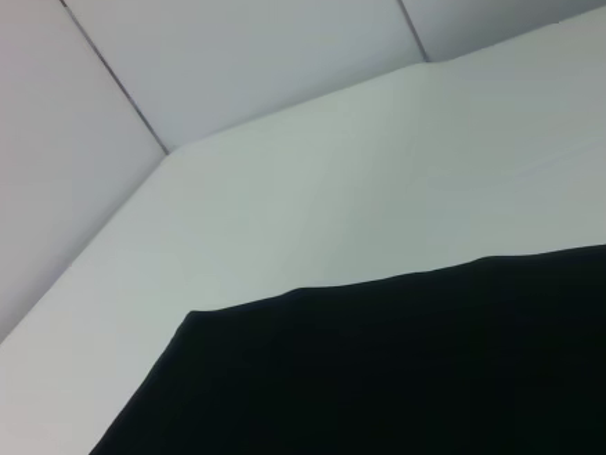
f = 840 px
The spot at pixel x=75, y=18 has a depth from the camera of 103.8 centimeters.
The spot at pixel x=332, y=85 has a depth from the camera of 99.3 centimeters.
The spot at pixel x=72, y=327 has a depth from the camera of 84.1 centimeters.
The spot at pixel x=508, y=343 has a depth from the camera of 47.7 centimeters.
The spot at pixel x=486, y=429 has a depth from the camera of 43.1 centimeters.
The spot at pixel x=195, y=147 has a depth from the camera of 110.6 centimeters.
